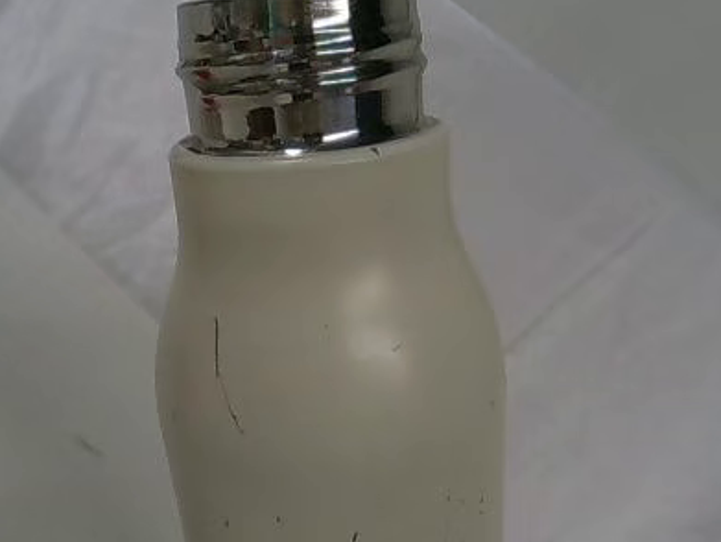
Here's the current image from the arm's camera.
Guess how far the surface at <537, 124> is from the lens. Use mm.
roughly 518 mm
Give me the depth of the surface at <83, 423>. Use mm.
roughly 378 mm
If I'm looking through this camera, how far away is the surface at <570, 360> in mm?
roughly 511 mm
Q: distance between the surface at <570, 360> and the surface at <83, 423> in mm?
roughly 325 mm
Let me know the depth of the surface at <118, 441>. Use mm.
roughly 384 mm
Which is the more faraway one, the surface at <692, 246> or the surface at <316, 194>?
the surface at <692, 246>
Looking at this photo, what's the depth of the surface at <404, 310> in mm?
roughly 122 mm
